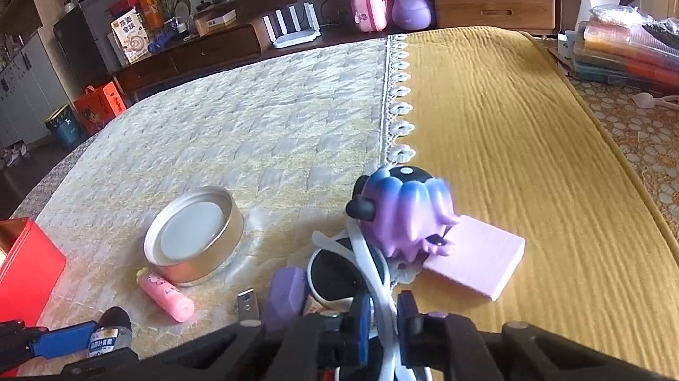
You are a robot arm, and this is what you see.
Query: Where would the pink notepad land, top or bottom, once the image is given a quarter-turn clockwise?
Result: bottom
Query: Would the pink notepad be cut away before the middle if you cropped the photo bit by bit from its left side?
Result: no
